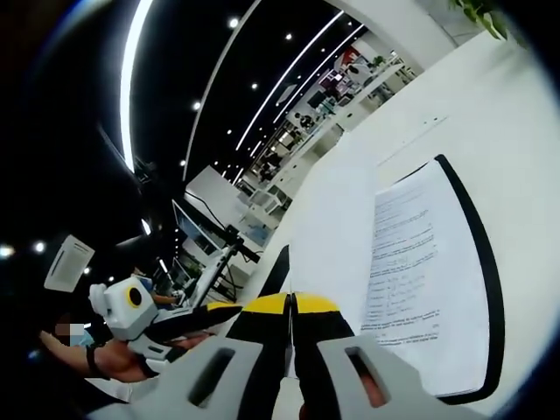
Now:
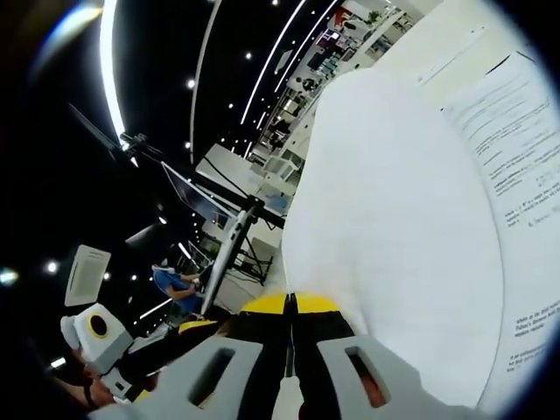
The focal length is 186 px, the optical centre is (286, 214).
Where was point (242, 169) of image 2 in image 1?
[230, 196]
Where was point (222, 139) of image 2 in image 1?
[216, 162]
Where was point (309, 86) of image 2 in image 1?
[306, 123]
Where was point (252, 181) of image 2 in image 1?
[237, 209]
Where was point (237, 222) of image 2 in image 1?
[222, 255]
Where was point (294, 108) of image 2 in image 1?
[289, 141]
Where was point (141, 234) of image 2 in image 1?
[130, 242]
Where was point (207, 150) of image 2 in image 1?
[200, 171]
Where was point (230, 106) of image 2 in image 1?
[228, 132]
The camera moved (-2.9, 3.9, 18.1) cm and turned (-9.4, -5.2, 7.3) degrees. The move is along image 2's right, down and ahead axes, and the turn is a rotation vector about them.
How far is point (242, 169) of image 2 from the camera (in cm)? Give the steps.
In image 1: (230, 196)
Lens distortion: small
Corrected for the turn = (230, 196) rotated by (9.4, 5.2, -7.3) degrees = (243, 172)
Parallax in y = 172 - 169 = 3 px, too small to triangulate
Depth ~ 447.7 cm
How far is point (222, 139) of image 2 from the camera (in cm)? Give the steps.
In image 1: (216, 162)
Lens distortion: too large to triangulate
Depth ~ 494.9 cm
